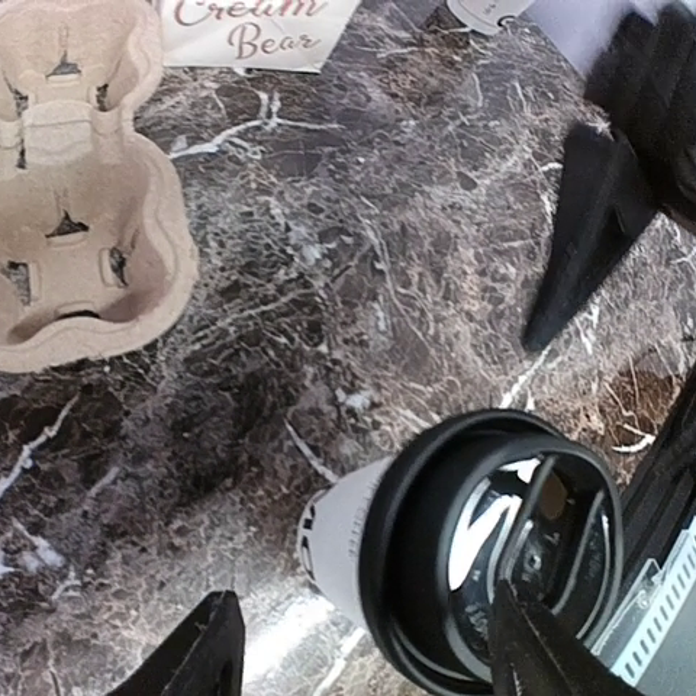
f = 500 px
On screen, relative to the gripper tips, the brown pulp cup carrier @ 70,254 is higher.
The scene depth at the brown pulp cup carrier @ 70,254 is 8.0 in.
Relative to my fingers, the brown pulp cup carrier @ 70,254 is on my left.
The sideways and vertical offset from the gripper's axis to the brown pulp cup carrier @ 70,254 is 5.4 in left and 1.8 in up.
